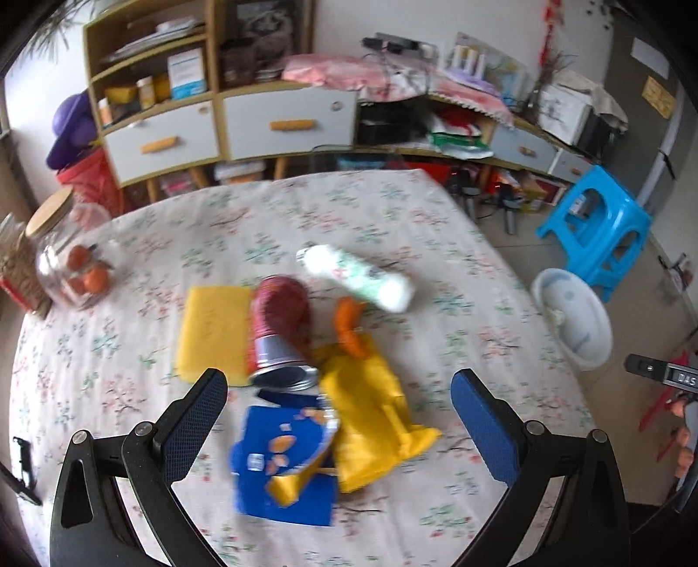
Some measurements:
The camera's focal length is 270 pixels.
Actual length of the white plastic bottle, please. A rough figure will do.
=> about 11 cm
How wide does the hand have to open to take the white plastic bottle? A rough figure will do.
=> about 3 cm
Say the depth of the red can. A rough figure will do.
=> about 17 cm
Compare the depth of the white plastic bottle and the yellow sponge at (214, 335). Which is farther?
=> the white plastic bottle
